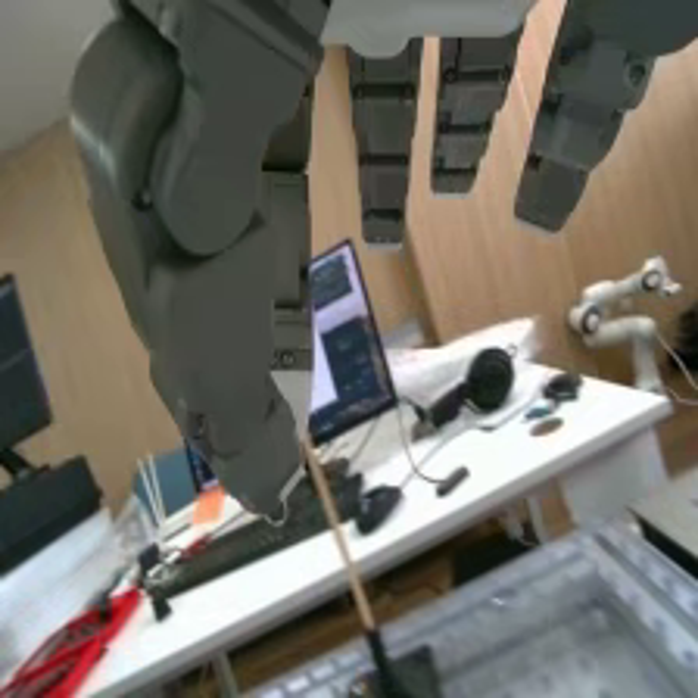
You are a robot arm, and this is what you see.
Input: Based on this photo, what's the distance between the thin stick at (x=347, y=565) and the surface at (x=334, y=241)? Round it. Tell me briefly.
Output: It's about 2.6 m.
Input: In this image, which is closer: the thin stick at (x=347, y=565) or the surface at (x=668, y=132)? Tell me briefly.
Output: The thin stick at (x=347, y=565) is closer to the camera.
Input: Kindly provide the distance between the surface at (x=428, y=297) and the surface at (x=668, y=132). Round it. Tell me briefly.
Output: Close to 1.7 m.
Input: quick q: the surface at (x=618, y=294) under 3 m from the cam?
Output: Yes
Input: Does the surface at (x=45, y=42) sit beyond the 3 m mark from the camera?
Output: No
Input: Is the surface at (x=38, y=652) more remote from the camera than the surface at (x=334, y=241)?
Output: No
